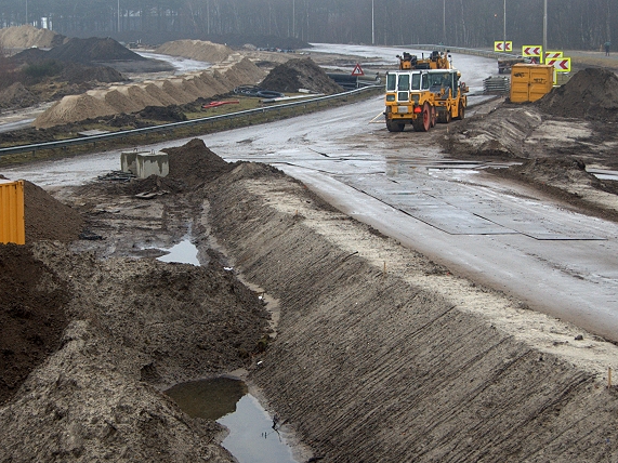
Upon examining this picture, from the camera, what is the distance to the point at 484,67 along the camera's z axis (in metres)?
77.8

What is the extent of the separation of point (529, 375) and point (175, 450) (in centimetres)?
443

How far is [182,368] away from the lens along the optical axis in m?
15.6

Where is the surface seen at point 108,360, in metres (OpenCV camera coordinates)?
(-2.95, 1.91, 13.70)

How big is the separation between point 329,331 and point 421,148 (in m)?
21.2

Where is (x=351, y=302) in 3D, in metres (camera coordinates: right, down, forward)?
(0.72, 1.23, 16.33)

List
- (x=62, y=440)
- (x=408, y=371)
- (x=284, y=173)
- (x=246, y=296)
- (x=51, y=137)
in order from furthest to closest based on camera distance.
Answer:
(x=51, y=137) > (x=284, y=173) > (x=246, y=296) > (x=408, y=371) > (x=62, y=440)

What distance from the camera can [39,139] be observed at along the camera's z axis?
38.7m

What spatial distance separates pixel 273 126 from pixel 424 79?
28.7 ft

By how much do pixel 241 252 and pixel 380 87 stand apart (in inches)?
1698

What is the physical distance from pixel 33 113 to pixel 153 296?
1495 inches

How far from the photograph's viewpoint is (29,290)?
15.2m

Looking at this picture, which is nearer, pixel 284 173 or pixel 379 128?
pixel 284 173

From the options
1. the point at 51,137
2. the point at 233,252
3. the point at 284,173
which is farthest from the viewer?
the point at 51,137

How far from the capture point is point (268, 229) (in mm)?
22171

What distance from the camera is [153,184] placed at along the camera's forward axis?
95.1 ft

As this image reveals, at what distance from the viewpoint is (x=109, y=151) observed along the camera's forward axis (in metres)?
38.0

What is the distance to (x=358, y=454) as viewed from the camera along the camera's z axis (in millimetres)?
12306

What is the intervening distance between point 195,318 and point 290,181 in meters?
11.4

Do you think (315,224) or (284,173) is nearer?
(315,224)

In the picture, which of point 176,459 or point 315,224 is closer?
point 176,459

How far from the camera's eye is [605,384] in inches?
428

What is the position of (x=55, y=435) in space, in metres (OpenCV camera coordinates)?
(-3.13, 2.53, 11.46)
